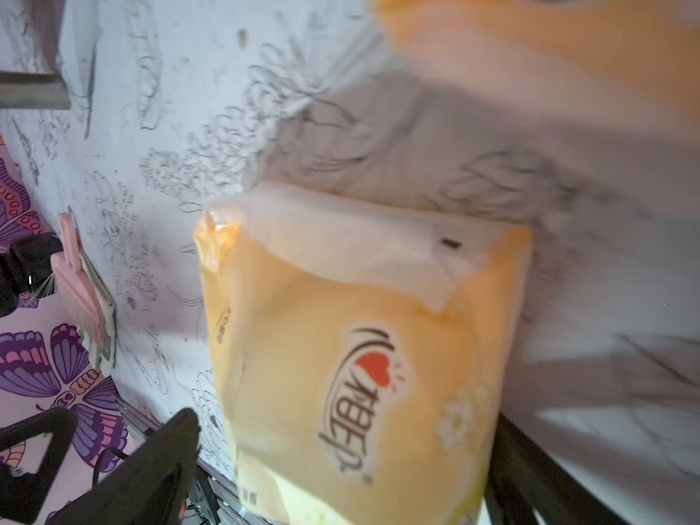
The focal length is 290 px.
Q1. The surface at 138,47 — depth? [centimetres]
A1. 15.4 cm.

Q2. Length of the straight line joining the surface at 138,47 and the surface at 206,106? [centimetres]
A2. 6.4 cm.

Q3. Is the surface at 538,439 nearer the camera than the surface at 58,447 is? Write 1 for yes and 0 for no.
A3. 1

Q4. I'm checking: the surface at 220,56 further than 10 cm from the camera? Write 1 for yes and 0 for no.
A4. 1

